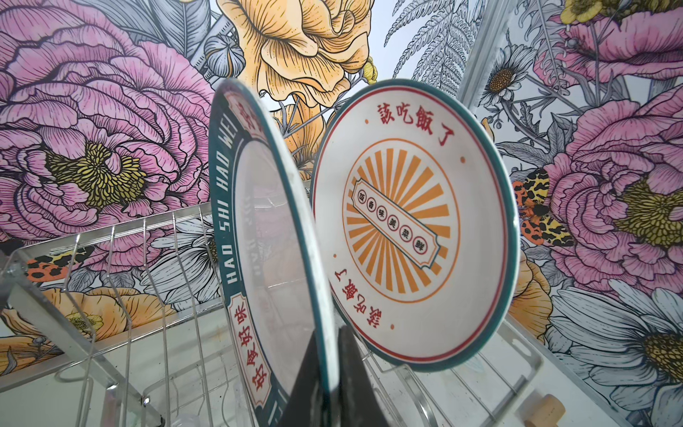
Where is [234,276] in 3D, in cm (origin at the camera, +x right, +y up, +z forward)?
(-8.9, -6.0, 21.7)

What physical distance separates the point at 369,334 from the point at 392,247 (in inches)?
2.91

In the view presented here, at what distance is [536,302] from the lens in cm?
55.6

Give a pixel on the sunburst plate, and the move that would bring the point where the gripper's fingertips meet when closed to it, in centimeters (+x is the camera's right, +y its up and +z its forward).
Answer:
(406, 221), offset (5.7, 3.9, 9.0)

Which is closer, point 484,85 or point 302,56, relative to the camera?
point 302,56

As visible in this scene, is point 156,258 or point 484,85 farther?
point 484,85

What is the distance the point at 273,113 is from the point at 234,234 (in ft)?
0.838

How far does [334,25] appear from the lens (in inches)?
15.05

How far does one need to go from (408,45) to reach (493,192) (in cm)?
44.8

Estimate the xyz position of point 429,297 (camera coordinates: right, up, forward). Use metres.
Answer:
(0.068, -0.061, 0.170)

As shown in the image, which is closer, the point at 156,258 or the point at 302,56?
the point at 302,56

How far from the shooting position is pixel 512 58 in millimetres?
502

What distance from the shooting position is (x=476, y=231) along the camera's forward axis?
0.135 m

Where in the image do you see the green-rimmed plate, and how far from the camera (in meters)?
(259, 240), 0.193 meters

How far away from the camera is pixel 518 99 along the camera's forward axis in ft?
1.667

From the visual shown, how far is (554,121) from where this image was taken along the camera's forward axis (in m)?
0.462

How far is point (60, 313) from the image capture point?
0.217 metres

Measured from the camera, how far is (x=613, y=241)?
42.6 cm

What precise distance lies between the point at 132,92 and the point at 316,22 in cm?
27.1
